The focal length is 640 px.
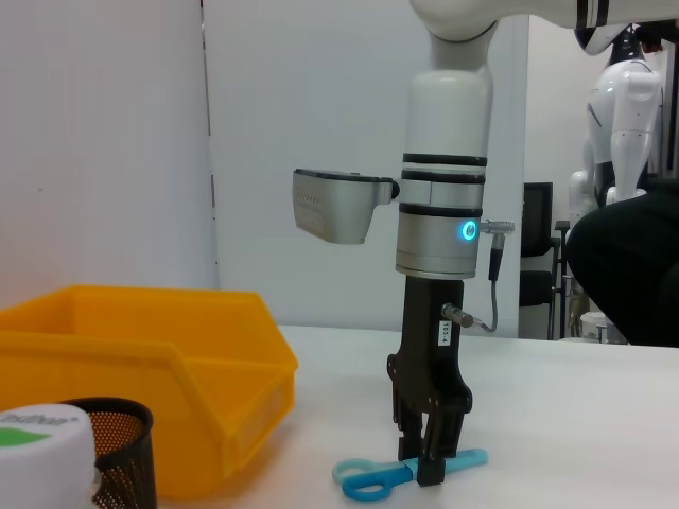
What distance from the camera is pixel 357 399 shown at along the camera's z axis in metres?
0.62

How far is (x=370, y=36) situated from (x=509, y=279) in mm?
339

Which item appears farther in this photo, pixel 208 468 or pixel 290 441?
pixel 290 441

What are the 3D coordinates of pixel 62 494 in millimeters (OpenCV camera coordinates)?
(-68, 60, 164)

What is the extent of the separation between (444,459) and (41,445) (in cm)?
34.0

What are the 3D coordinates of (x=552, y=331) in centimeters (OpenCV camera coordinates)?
(86.4, 29.3, 255.5)

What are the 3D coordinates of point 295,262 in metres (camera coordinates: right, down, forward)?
(-0.049, 0.007, 0.865)

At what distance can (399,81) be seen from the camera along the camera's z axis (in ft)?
2.56

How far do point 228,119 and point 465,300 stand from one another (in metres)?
0.39

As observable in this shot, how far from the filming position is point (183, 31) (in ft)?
2.60

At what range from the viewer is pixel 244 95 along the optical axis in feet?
2.75

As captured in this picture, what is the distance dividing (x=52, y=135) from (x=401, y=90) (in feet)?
1.32

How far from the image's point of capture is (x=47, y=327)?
1.824 feet

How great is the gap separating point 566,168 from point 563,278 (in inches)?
16.91

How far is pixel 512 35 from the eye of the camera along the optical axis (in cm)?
73.5

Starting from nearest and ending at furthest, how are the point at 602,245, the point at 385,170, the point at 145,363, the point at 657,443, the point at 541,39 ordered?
the point at 145,363, the point at 657,443, the point at 385,170, the point at 602,245, the point at 541,39

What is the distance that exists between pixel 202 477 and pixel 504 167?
50.8 cm

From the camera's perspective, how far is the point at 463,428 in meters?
0.55

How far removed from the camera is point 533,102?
2515mm

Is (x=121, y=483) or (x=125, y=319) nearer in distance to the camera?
(x=121, y=483)

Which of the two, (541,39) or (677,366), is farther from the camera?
(541,39)

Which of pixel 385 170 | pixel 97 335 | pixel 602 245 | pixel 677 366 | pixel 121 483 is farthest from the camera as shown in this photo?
pixel 602 245

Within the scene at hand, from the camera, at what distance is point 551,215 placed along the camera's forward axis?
101.68 inches
